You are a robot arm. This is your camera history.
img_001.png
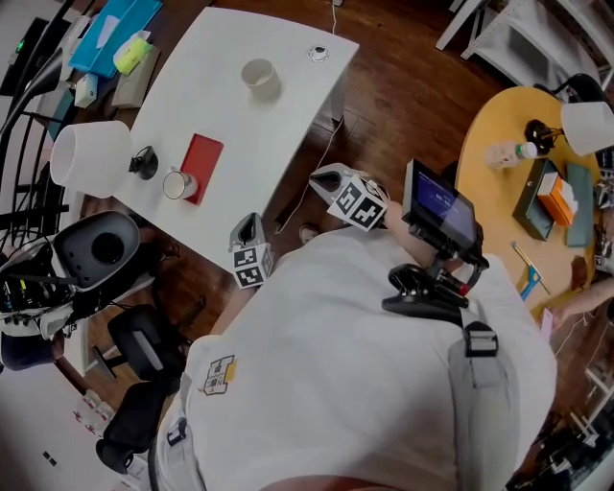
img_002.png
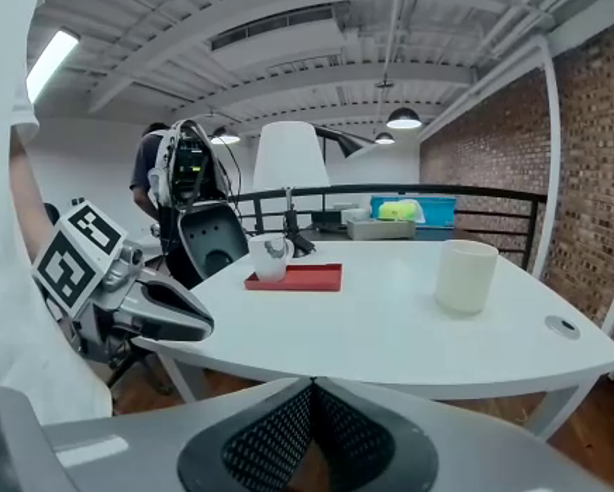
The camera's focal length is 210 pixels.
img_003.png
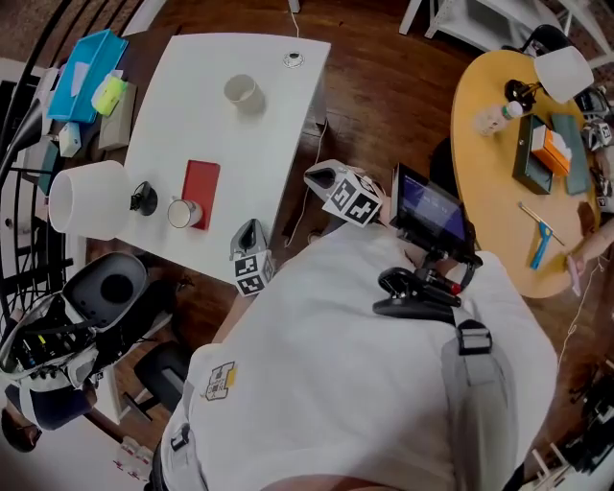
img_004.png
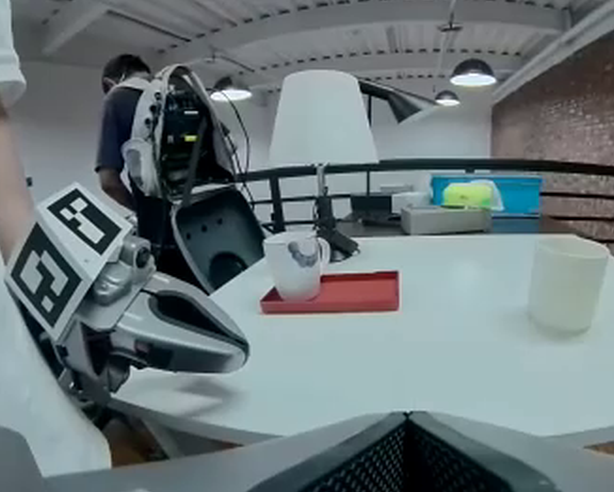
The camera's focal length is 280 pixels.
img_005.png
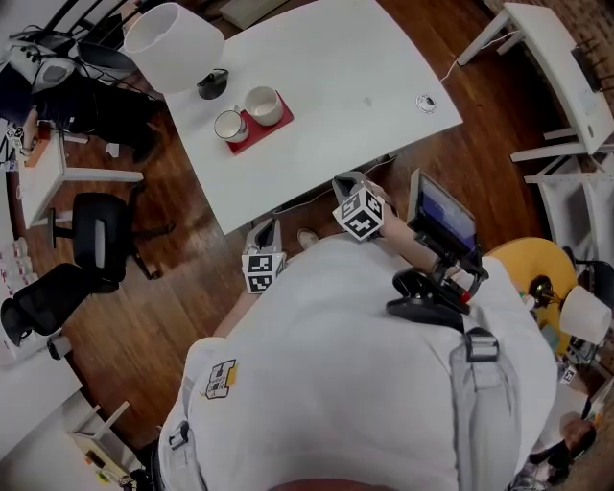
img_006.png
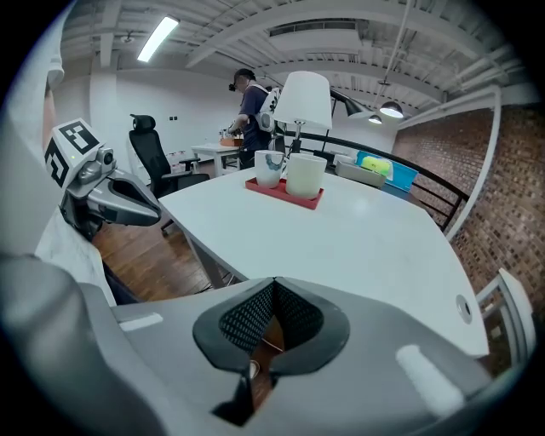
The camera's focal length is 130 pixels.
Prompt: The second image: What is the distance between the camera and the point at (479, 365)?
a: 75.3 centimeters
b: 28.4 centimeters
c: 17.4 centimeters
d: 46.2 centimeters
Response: c

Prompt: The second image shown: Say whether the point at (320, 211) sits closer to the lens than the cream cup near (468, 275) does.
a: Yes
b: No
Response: b

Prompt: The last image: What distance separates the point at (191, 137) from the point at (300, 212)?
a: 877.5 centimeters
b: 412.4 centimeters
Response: b

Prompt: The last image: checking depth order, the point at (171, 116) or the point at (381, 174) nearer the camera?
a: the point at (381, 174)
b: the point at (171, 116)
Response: a

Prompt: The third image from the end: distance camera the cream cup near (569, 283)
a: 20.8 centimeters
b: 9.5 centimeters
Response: a

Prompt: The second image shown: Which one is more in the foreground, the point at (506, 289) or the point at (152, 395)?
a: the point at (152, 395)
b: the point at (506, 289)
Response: b

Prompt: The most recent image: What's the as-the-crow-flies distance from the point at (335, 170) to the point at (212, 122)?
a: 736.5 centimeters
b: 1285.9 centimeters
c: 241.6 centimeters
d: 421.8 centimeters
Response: d

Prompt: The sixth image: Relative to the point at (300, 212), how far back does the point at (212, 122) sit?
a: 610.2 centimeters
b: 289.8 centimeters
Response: b

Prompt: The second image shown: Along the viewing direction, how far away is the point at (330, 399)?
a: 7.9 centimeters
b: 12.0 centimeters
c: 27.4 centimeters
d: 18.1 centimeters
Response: a

